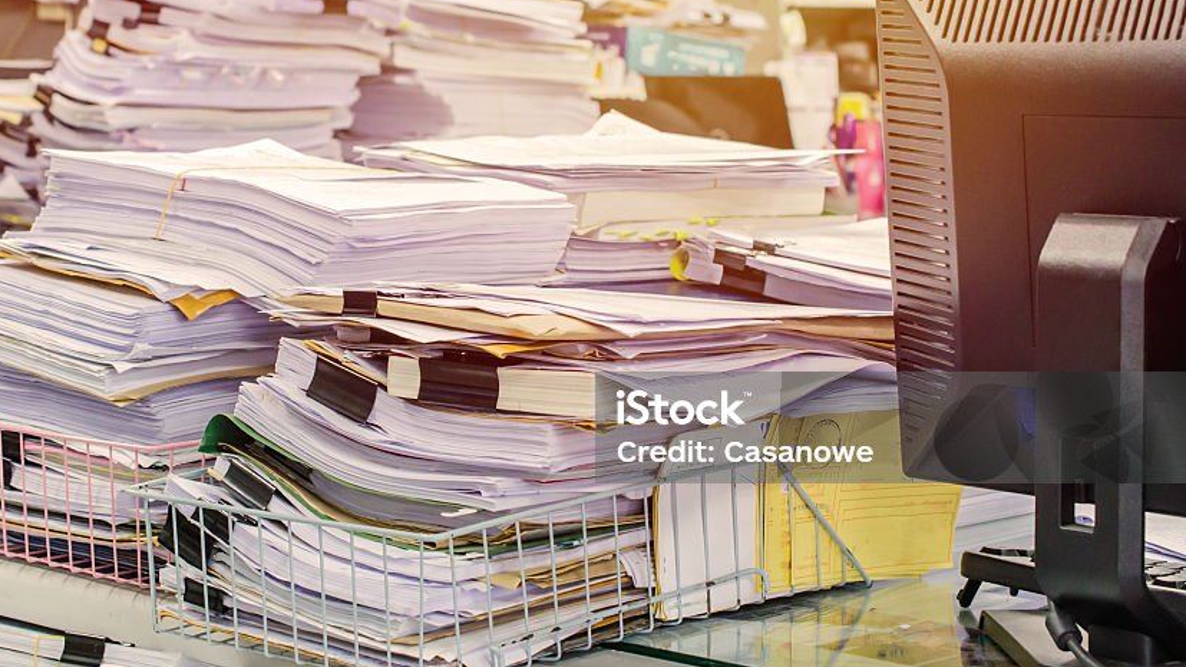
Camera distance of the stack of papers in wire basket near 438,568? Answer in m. 1.43
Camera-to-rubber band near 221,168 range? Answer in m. 1.73
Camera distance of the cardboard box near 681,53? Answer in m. 3.64
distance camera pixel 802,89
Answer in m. 4.06
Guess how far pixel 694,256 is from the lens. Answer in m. 1.78
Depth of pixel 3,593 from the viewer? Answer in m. 1.68
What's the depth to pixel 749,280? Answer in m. 1.72
